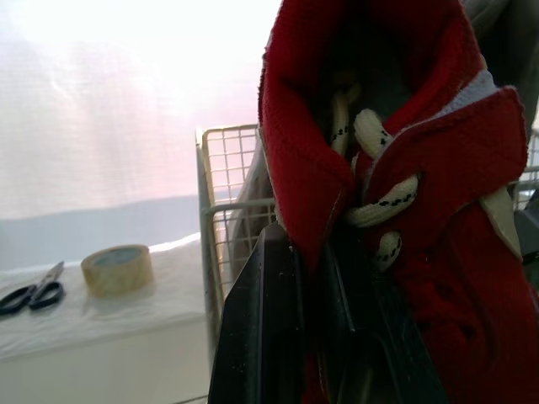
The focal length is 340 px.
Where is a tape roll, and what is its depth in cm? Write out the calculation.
Location: (114, 271)
Endpoints: (85, 279), (150, 262)
Apparent size = sqrt((150 - 85)^2 + (279 - 262)^2) = 67 px
True size: about 10.3 cm
Depth = focal length * true size / apparent size = 340 * 10.3 / 67 = 52.3 cm
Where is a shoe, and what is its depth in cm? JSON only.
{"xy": [434, 160], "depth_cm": 7.4}
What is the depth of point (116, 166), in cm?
73.2
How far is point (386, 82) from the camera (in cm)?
9.3
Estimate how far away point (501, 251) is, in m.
0.081
